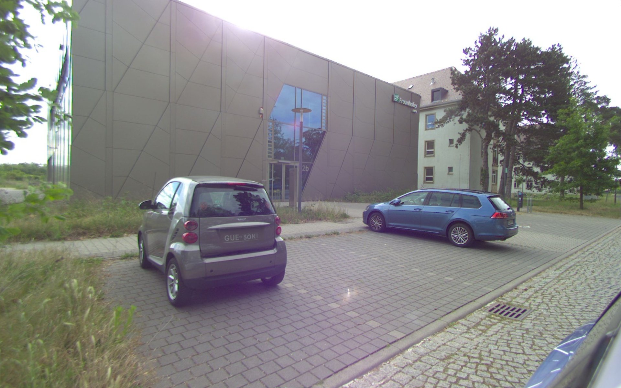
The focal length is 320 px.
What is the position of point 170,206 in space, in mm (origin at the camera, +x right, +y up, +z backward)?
(-1895, -213, -4493)

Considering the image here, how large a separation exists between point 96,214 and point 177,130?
8.48m

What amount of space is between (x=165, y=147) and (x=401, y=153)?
67.6 feet

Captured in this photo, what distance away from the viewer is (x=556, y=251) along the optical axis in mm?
8410

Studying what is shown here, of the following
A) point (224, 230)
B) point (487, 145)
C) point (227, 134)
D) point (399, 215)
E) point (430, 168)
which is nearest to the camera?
point (224, 230)

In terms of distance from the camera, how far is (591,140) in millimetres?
22359

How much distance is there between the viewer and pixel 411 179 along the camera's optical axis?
3044cm

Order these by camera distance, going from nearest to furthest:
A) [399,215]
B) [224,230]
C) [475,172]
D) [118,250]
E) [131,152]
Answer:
[224,230] → [118,250] → [399,215] → [131,152] → [475,172]

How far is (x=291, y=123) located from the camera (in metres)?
21.0

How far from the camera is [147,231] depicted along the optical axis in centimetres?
516

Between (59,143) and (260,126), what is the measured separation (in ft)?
38.0

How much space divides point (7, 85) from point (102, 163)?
13.2m

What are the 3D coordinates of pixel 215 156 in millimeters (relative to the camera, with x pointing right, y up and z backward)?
(-4992, 1813, -17585)

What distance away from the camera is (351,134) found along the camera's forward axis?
81.2ft

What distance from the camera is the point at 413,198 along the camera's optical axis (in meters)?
11.0

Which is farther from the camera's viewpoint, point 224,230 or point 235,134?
point 235,134

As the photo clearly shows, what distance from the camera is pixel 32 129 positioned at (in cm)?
324

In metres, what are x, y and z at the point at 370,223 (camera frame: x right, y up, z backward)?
(2.12, -1.06, -10.54)

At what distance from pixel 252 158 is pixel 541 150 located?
92.2 feet

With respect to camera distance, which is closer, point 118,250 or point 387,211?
point 118,250

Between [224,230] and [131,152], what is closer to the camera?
[224,230]

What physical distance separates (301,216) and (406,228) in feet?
13.3

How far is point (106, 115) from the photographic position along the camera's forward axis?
14.2 metres
